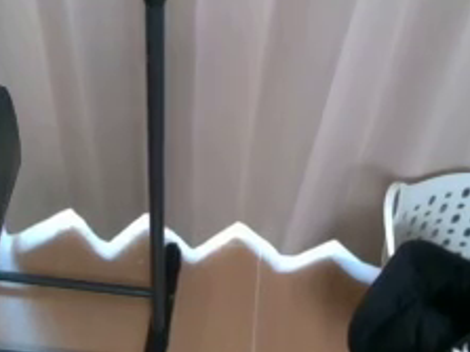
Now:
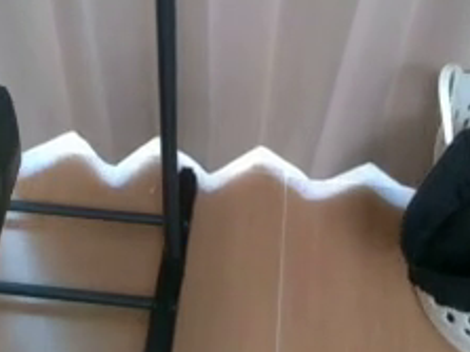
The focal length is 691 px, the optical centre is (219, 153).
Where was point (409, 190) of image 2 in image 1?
[368, 269]
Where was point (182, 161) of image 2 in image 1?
[168, 234]
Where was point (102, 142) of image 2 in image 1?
[96, 217]
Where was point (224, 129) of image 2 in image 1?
[206, 208]
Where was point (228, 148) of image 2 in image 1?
[209, 224]
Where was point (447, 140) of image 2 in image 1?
[390, 251]
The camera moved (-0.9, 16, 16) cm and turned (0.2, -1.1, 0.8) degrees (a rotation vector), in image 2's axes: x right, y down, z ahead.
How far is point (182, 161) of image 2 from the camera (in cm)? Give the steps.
Same point in image 1: (168, 234)
Lens distortion: small
Without the rotation = (168, 234) rotated by (-0.2, 1.1, -0.8) degrees = (182, 237)
Shift in y = 237 - 161 = 76 px
Pixels from centre = 237 - 153 = 84 px
Depth = (focal length * move down - pixels from centre * move ahead) / shift = (691 * 16 - 84 * 16) / 76 = (11056 - 1344) / 76 = 9712 / 76 = 127.8 cm
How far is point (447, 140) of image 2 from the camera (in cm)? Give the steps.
Same point in image 1: (390, 251)
Lens distortion: small
Without the rotation = (390, 251) rotated by (-0.2, 1.1, -0.8) degrees = (406, 251)
Shift in y = 251 - 140 = 111 px
Pixels from centre = 251 - 153 = 98 px
Depth = (focal length * move down - pixels from centre * move ahead) / shift = (691 * 16 - 98 * 16) / 111 = (11056 - 1568) / 111 = 9488 / 111 = 85.5 cm
